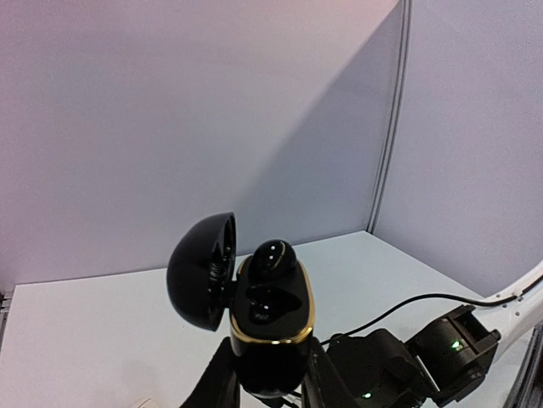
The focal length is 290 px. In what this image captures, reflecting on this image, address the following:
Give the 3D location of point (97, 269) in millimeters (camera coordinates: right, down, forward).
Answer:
(-389, 156, 565)

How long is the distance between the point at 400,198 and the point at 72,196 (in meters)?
0.991

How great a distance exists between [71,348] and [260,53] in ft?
2.324

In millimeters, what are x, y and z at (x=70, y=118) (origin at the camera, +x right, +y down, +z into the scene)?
(-372, -152, 441)

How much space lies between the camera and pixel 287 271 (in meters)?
0.082

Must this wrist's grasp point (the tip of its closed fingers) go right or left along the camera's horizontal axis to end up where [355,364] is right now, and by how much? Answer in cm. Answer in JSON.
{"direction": "right", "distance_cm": 7.1}

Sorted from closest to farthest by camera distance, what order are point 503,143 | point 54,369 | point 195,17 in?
point 54,369
point 195,17
point 503,143

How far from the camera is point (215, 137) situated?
625mm

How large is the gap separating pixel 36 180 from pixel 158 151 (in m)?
0.263

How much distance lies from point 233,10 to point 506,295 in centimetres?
68.6

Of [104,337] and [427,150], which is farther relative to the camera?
[427,150]

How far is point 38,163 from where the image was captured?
0.430 meters

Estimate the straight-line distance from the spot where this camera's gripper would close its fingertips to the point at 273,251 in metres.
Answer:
0.039

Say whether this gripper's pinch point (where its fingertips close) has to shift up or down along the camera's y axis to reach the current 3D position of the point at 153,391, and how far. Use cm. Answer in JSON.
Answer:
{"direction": "down", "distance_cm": 23.1}

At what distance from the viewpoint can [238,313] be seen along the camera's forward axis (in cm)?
6.9

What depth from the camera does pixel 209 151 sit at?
0.632m

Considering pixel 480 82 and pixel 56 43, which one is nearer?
pixel 56 43

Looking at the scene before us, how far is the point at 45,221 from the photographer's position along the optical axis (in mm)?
468

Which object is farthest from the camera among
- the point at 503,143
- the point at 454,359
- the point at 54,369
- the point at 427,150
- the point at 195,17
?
the point at 427,150

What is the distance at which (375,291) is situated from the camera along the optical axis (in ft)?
2.202

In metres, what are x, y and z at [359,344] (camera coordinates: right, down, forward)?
(0.077, 0.123, 0.218)

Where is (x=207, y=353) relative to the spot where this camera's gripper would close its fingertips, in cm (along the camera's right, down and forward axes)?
(-10.4, 20.6, 34.4)

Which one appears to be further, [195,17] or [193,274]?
[195,17]

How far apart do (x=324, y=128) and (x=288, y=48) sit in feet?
0.821

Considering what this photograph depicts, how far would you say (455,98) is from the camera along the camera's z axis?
0.747 m

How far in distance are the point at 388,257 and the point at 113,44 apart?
921 millimetres

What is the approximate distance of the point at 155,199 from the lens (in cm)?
59.6
